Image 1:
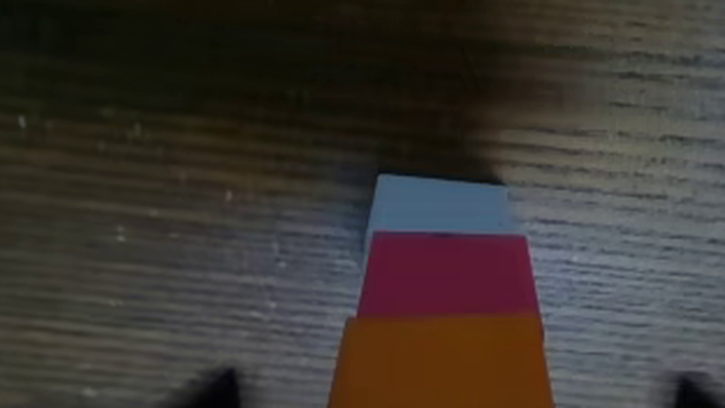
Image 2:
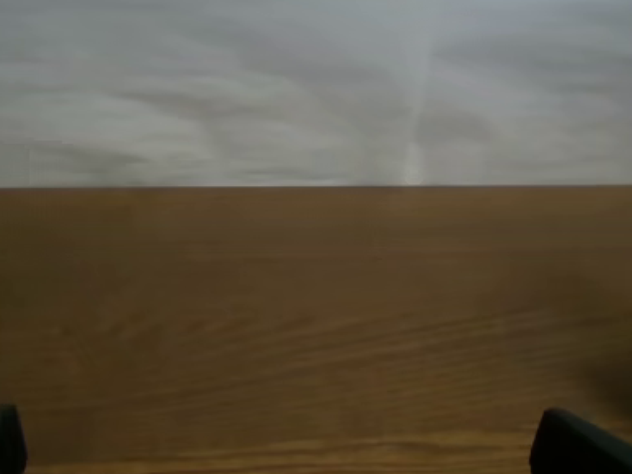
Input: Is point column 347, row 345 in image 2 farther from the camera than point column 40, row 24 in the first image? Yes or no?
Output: Yes.
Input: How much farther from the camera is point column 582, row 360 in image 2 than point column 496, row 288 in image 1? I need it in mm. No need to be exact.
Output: 303 millimetres.
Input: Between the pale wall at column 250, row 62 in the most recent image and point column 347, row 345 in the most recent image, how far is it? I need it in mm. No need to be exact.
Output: 344 millimetres.
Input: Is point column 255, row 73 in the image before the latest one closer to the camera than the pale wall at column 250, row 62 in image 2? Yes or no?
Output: Yes.
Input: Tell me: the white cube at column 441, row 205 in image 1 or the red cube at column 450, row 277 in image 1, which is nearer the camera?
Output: The red cube.
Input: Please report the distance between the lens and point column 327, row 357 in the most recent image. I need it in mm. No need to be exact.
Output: 381 millimetres.
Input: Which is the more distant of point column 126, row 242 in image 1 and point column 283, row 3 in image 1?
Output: Point column 126, row 242 in image 1.
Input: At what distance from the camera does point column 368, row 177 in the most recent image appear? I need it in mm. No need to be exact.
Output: 676 millimetres.
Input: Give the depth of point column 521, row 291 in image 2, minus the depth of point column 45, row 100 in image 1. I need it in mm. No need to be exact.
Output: 336 millimetres.
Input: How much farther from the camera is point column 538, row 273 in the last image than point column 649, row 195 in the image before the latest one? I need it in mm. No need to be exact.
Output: 372 millimetres.
